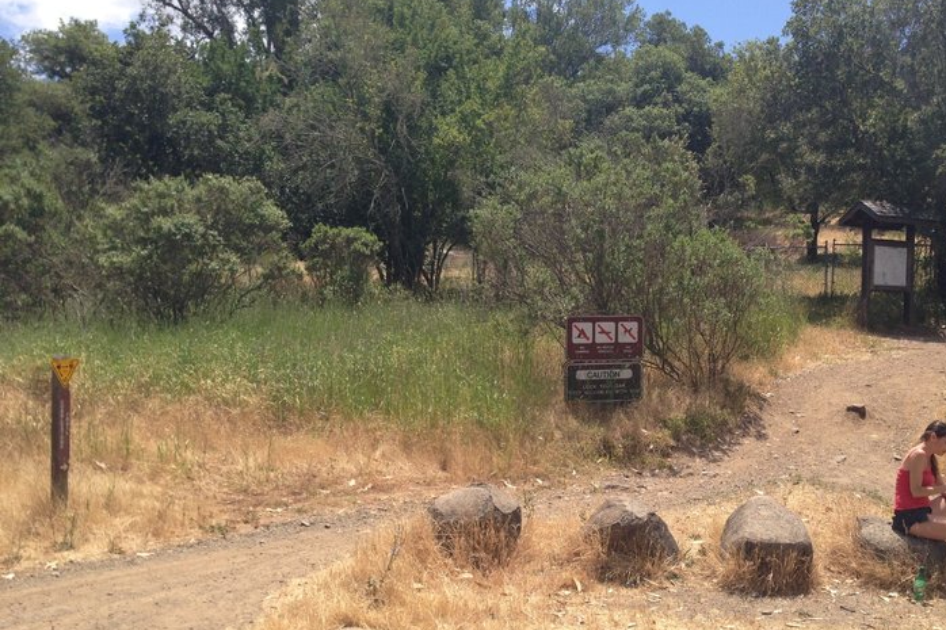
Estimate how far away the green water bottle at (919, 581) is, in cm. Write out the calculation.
Opposite edges: (922, 566), (916, 602)
Physical size: about 24.9 cm
Size in the image = sqrt((922 - 916)^2 + (602 - 566)^2) = 36 px
Focal length: about 1000 px
Distance = focal length * physical size / size in the image = 1000 * 24.9 / 36 = 691.7 cm
